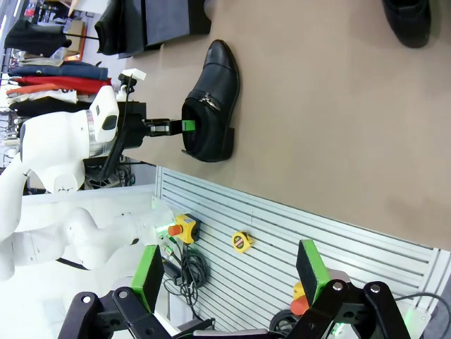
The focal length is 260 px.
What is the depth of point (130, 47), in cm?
75.1
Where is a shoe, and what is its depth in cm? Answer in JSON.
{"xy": [208, 105], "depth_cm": 49.2}
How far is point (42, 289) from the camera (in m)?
1.467
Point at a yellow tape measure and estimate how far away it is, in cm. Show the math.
Location: (242, 241)
Opposite edges: (236, 233), (246, 249)
Apparent size = √((246 - 236)² + (249 - 233)²) = 19 px
Physical size ≈ 5.5 cm
Distance = focal length × physical size / apparent size = 260 × 5.5 / 19 = 75.3 cm
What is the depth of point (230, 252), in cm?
78.2
